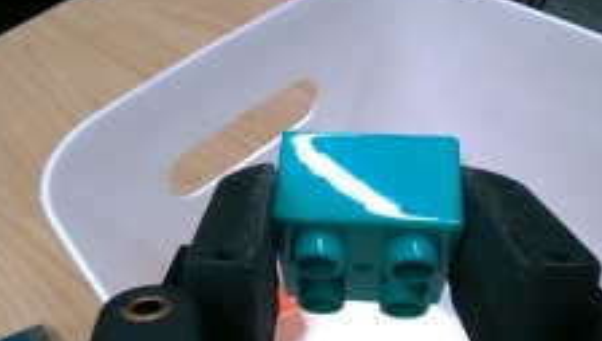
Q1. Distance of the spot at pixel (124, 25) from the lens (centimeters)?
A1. 53.5 centimetres

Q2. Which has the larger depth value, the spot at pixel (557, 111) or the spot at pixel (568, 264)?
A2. the spot at pixel (557, 111)

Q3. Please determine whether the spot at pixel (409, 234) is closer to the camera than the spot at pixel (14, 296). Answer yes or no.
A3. yes

